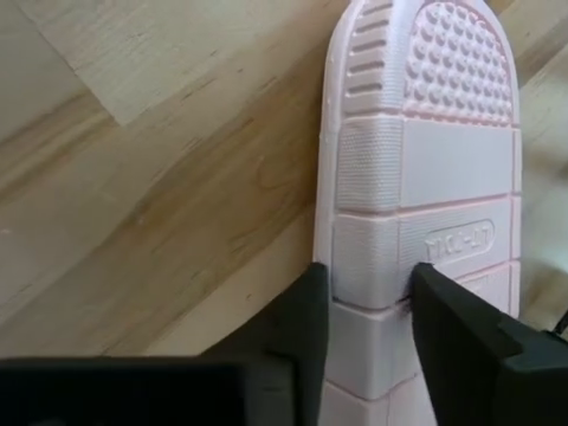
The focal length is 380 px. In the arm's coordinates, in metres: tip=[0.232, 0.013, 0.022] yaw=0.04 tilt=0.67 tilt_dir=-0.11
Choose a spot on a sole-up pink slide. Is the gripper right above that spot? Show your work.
Sole-up pink slide: pixel (421, 157)
Where the gripper would land: (376, 283)
Offset right in the image ≈ 0.019 m
Offset up in the image ≈ 0.032 m
Image right, in the arm's axes = (cos(yaw), sin(yaw)) = (cos(0.04), sin(0.04)) = (0.999, 0.040)
Image up, in the arm's axes = (-sin(yaw), cos(yaw)) = (-0.040, 0.999)
Move = offset right × image right + offset up × image up = 0.019 × (0.999, 0.040) + 0.032 × (-0.040, 0.999) = (0.018, 0.033) m
Target = tip + move = (0.232, 0.013) + (0.018, 0.033) = (0.250, 0.046) m
Distance to move = √(0.018² + 0.033²) = 0.038 m
Lined up (within 0.02 m)? 0.038 ≥ 0.02, so no
